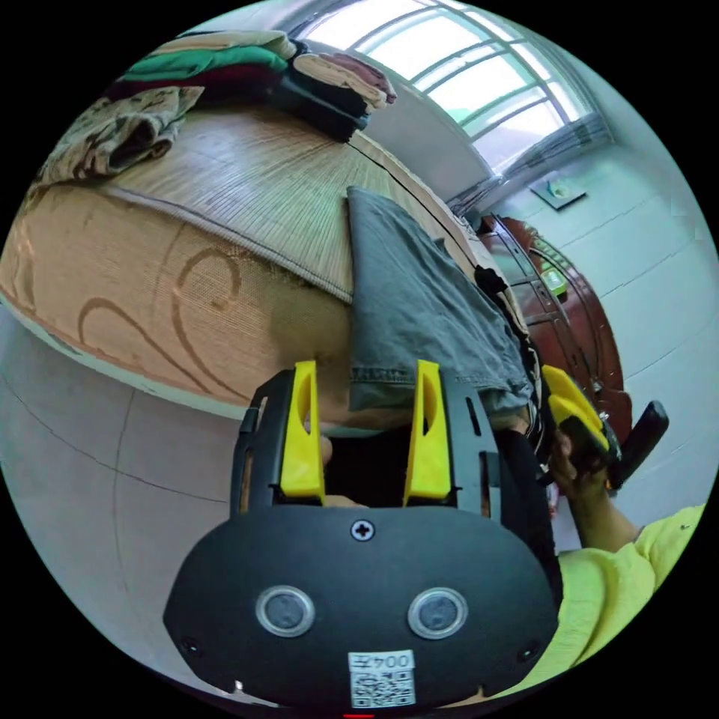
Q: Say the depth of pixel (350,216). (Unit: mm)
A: 224 mm
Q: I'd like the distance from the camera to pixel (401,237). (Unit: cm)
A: 27.2 cm
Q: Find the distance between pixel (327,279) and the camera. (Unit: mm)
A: 169 mm
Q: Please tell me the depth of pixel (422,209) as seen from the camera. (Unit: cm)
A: 63.1 cm
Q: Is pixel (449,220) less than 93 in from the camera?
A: yes
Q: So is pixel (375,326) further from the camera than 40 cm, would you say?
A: no
